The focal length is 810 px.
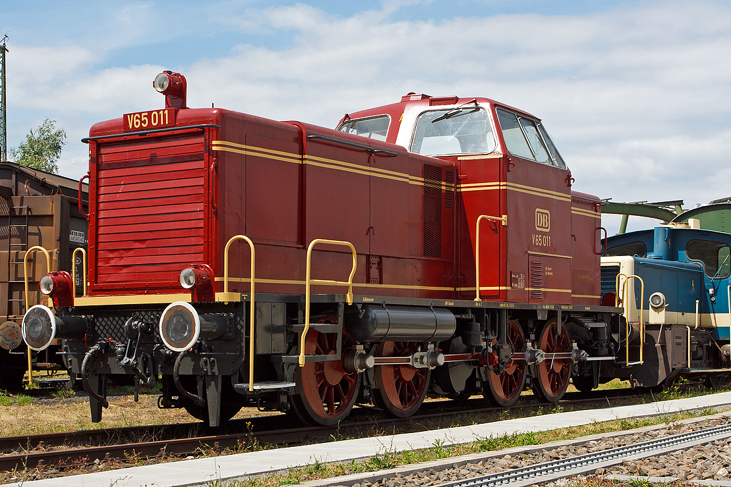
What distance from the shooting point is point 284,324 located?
7.81 m

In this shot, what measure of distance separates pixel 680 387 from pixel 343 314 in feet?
29.1

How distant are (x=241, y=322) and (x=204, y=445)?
3.70 feet

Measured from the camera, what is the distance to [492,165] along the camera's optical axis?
10183 millimetres

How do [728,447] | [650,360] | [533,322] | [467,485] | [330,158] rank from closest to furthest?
[467,485], [728,447], [330,158], [533,322], [650,360]

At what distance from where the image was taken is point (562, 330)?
11879 mm

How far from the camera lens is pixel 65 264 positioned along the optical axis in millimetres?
12703

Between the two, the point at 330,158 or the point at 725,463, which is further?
the point at 330,158

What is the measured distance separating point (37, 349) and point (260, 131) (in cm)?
302

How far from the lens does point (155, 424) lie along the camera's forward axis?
908 cm

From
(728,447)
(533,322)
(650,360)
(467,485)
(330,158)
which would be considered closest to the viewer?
(467,485)

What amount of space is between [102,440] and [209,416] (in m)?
1.25

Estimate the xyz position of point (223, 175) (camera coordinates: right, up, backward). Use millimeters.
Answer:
(-1357, 654, -7775)

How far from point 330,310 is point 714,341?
10.1 meters

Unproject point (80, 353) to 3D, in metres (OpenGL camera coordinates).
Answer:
(-2.85, -1.09, -8.12)

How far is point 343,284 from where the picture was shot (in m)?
8.38

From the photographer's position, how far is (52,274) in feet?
27.1

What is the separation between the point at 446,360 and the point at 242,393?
3035mm

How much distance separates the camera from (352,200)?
9.05 m

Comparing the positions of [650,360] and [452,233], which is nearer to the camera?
[452,233]

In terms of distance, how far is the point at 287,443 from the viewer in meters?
7.64

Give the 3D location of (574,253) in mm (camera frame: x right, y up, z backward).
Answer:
(3107, -142, -12027)

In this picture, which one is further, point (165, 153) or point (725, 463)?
point (165, 153)
